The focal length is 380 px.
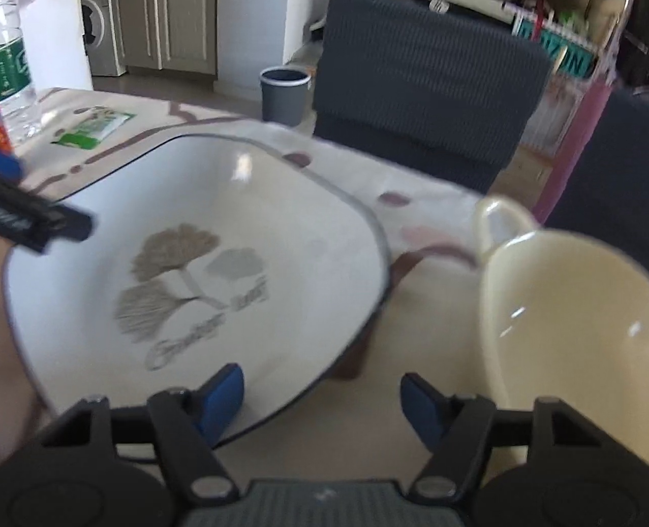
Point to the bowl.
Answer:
(588, 333)

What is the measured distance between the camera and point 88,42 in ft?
6.58

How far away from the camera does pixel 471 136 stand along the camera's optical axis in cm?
72.4

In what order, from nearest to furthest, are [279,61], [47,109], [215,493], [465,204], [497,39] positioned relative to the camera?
[215,493] < [465,204] < [47,109] < [497,39] < [279,61]

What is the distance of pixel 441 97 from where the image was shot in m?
0.68

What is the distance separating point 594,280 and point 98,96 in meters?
0.70

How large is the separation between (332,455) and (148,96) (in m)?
2.45

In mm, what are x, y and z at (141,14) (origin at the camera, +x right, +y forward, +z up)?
(-1192, 1876, 1666)

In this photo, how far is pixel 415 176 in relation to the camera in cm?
41.2

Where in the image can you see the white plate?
(202, 262)

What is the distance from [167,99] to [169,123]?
76.18 inches

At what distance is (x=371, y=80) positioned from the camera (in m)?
0.70

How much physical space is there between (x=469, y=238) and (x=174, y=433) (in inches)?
13.48

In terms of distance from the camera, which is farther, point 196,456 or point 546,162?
point 546,162

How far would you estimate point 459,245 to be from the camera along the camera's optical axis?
1.144 feet

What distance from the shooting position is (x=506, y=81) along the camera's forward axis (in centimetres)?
61.3

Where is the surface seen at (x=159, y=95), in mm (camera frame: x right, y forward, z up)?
(-1022, 2046, 1069)

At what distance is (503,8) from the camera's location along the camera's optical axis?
50.40 inches

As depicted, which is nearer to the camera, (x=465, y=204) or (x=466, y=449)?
(x=466, y=449)
